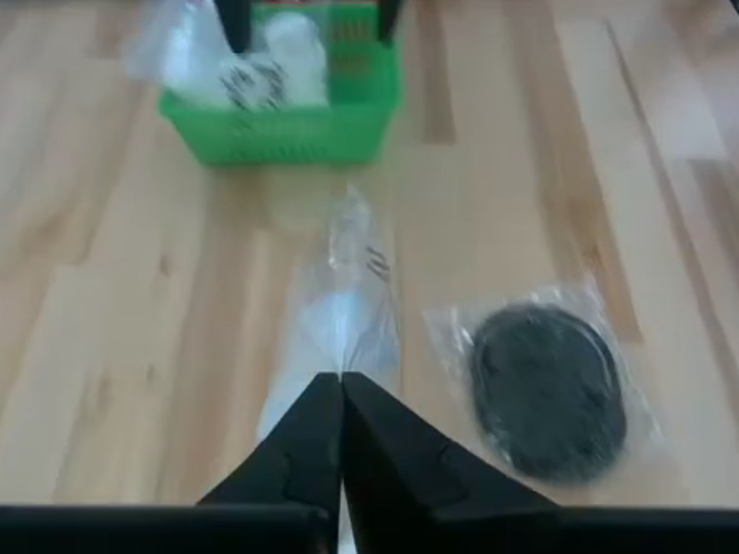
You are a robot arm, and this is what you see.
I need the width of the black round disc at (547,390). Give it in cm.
The black round disc at (547,390) is approximately 7.6cm in width.
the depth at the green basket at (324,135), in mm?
The z-distance from the camera to the green basket at (324,135) is 347mm.
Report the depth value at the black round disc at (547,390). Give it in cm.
Along the camera's viewing axis, the black round disc at (547,390) is 27.4cm out.
